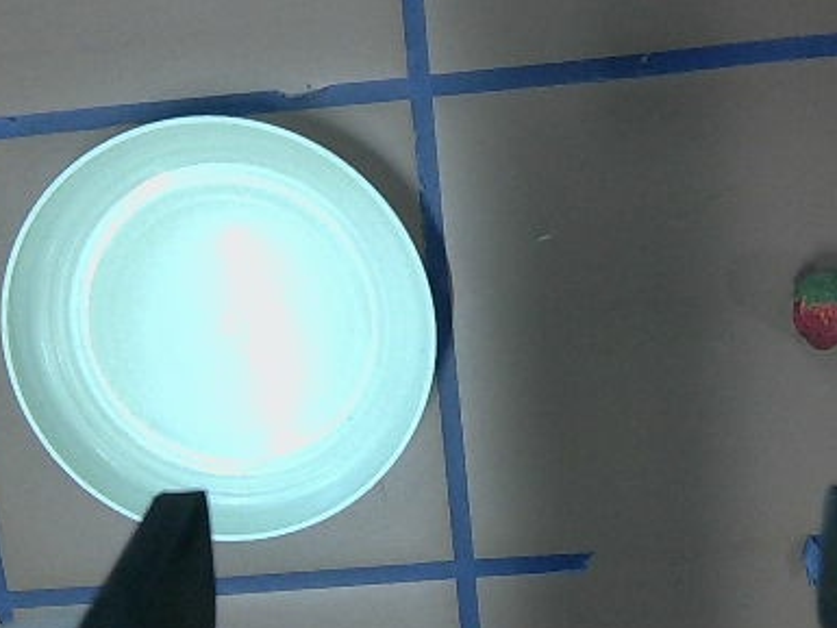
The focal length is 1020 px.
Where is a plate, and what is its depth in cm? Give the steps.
Location: (218, 307)
Edge pixels: (7, 273), (432, 377)
Span in the image = √((432 − 7)² + (377 − 273)²) = 438 px
Real span ≈ 19.4 cm
Depth = focal length × real span / span in the image = 1020 × 19.4 / 438 = 45.2 cm
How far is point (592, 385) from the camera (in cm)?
47.8
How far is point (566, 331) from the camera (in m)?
0.472
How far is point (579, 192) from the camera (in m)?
0.457
